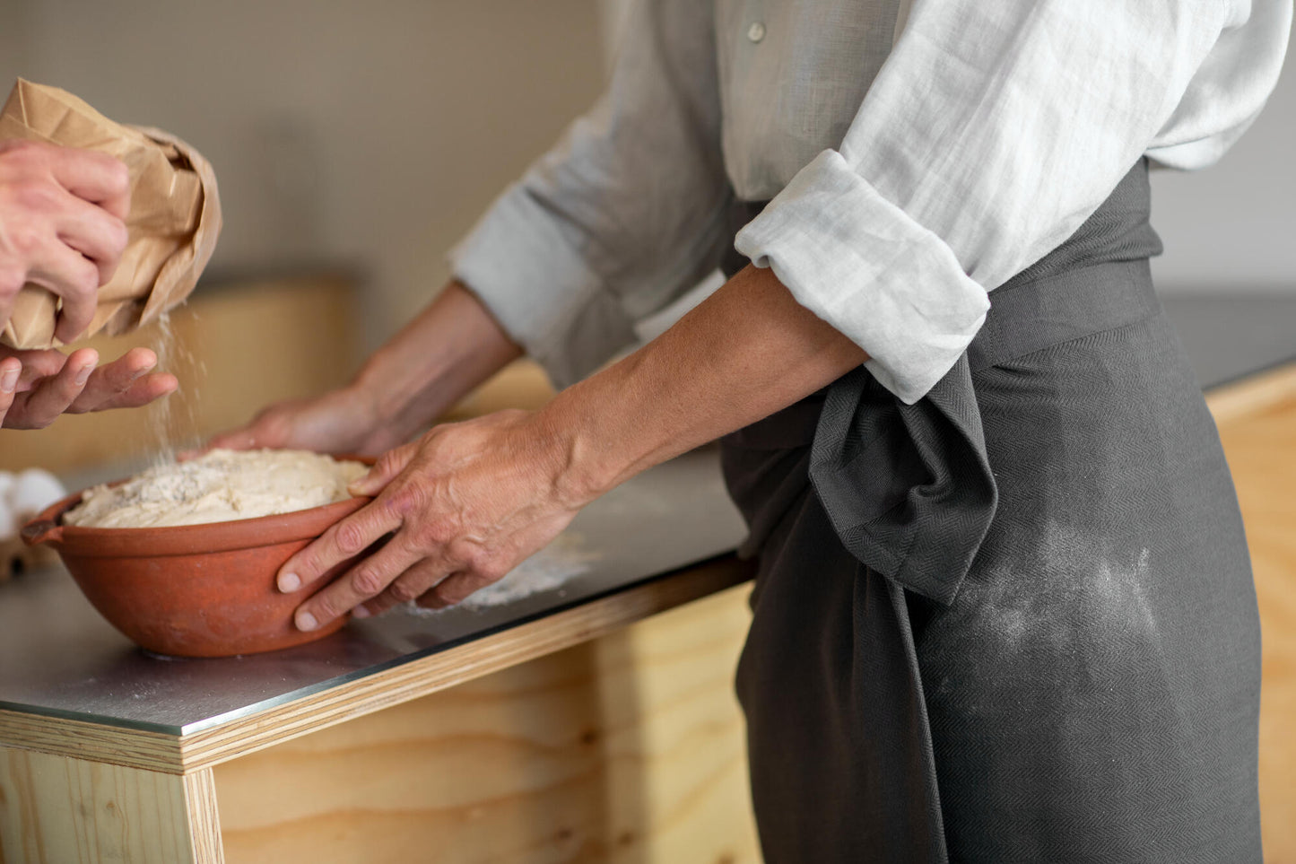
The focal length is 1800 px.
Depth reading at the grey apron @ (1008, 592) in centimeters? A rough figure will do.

108 cm

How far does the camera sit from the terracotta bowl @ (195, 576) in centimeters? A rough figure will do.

112 cm

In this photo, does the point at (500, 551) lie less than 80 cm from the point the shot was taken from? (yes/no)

no

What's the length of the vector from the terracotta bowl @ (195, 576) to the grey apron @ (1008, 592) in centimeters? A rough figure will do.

50 cm

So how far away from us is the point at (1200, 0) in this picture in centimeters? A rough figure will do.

102 cm

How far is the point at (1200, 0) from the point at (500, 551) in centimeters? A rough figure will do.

54 cm

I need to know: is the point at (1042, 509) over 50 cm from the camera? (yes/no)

yes

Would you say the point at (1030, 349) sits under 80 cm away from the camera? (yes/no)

no

